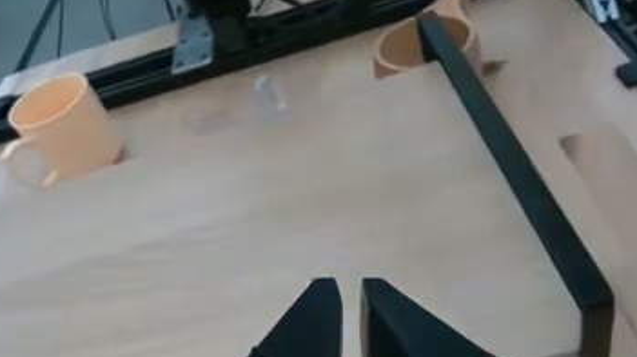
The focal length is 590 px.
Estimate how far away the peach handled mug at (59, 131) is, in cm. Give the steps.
True size ~ 10.9 cm
Edges: (2, 160), (105, 109)
Size in the image = sqrt((105 - 2)**2 + (160 - 109)**2) = 115 px
Depth = focal length * true size / size in the image = 590 * 10.9 / 115 = 55.9 cm
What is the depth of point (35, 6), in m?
3.440
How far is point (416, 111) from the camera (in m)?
0.322
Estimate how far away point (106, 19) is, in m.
3.007
